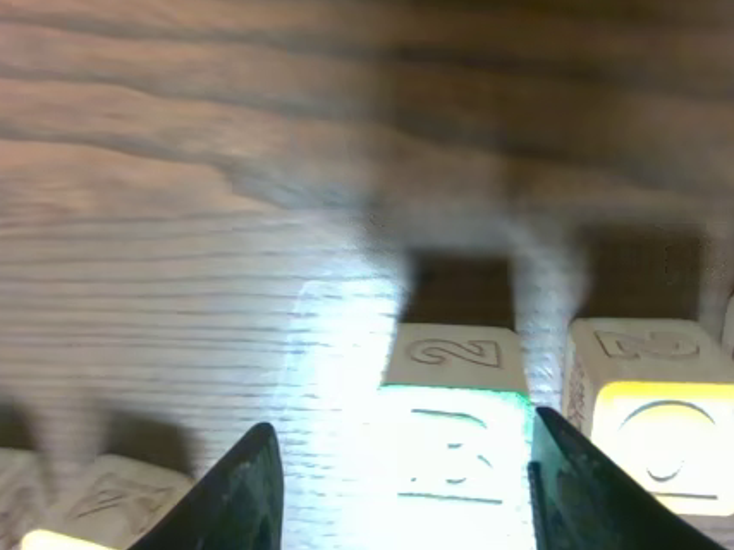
Prompt: The point at [380, 265] — depth?
Response: around 5 inches

Prompt: Please compute the straight-line distance between the point at [57, 291] and the point at [554, 387].
Response: around 5 inches

Prompt: Report the depth value at the point at [57, 291].
Response: around 6 inches

Prompt: At what distance from the camera does the point at [361, 308] appear?
Response: around 5 inches

Prompt: Is the point at [320, 265] more than 10 inches from where the picture was taken?
Response: no

Prompt: What's the distance from my viewpoint to the point at [286, 203]?
Response: around 5 inches

Prompt: Depth of the point at [184, 167] from the viewer?
Response: around 5 inches

Prompt: How far from the camera would you say the point at [554, 387] is?
Response: around 5 inches

